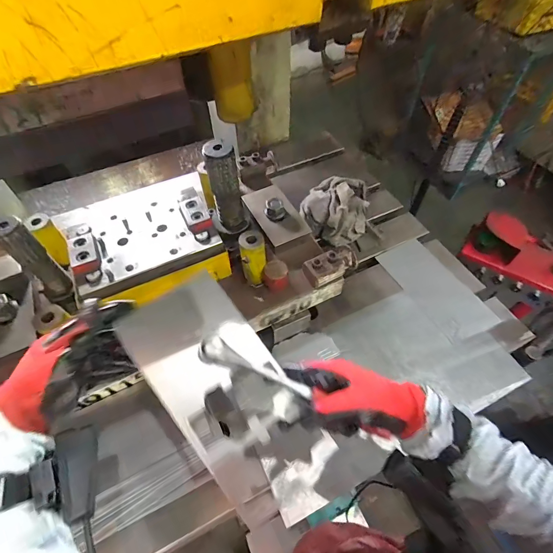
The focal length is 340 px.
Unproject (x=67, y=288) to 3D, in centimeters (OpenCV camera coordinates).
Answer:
(-33.5, 2.0, 54.6)

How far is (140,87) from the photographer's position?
33.0 cm

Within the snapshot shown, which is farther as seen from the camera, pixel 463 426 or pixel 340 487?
pixel 340 487

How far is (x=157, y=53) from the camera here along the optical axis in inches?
4.61

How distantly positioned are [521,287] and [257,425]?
1.134m

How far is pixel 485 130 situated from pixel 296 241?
6.681 feet

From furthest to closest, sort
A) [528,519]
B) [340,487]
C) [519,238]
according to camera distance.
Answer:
[519,238], [340,487], [528,519]

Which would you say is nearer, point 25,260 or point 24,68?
point 24,68

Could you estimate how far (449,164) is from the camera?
97.96 inches

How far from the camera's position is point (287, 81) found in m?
0.921

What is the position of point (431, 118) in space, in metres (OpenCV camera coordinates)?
(1.060, -1.082, 2.333)

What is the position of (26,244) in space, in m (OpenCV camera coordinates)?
(-0.343, -0.043, 0.469)

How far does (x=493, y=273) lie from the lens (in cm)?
114.5

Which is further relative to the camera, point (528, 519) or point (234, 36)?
point (528, 519)

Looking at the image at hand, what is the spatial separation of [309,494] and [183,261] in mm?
410

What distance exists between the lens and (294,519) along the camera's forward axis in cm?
50.6

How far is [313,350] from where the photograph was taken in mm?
664

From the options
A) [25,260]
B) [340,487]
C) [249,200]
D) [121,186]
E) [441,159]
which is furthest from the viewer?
[441,159]

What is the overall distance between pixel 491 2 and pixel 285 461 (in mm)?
2390

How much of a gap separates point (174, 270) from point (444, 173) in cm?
259.9

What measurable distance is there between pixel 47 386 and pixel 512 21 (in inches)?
93.63

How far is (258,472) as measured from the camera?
1.788 feet

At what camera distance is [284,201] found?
675 millimetres
